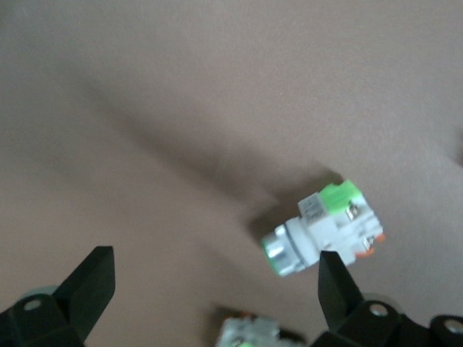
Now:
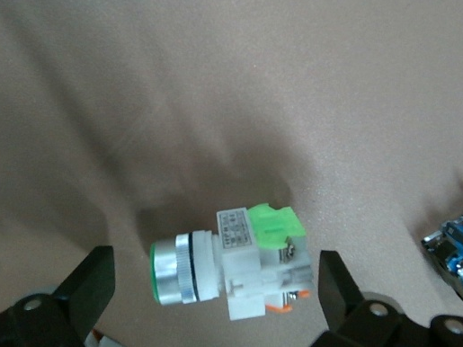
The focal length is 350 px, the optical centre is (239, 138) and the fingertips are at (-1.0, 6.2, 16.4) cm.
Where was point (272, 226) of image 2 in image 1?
[338, 197]
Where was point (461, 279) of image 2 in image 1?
out of view
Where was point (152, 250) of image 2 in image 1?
[262, 243]
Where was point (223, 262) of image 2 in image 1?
[311, 233]
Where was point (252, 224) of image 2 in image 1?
[323, 201]
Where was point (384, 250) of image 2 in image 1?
[440, 184]
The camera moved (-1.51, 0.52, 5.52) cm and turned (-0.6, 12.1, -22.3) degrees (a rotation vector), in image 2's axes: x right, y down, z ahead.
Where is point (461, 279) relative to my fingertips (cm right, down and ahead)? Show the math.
Match in image 1: out of view, so can't triangulate
Depth by eye ≈ 15.7 cm
Right of the camera ≈ 10.1 cm
Down from the camera ≈ 6.4 cm
Offset = (right, down, depth) − fingertips = (10.1, 6.4, 15.7) − (-1.0, 6.2, 16.4) = (11.1, 0.2, -0.7) cm
Between the fingers? no
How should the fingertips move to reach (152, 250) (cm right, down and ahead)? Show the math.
Match in image 1: (262, 243)
Lens distortion: small
Corrected for the turn = (262, 243) rotated by (0.6, -12.1, 22.3) degrees = (148, 228)
Disparity in y = 228 − 250 = -22 px
Pixels from centre = 228 − 138 = 90 px
Depth = (focal length × move down − pixels from centre × move ahead) / disparity = (350 × 0.52 − 90 × 5.52) / (-22) = (182 − 496.8) / (-22) = -314.8 / (-22) = 14.3 cm
Right of the camera = (x − centre x) × depth / focal length = (152 − 239) × 14.3 / 350 = -3.6 cm
Down from the camera = (y − centre y) × depth / focal length = (250 − 138) × 14.3 / 350 = 4.6 cm
Offset = (right, down, depth) − fingertips = (-3.6, 4.6, 14.3) − (-1.0, 6.2, 16.4) = (-2.6, -1.6, -2.1) cm
Between the fingers? no
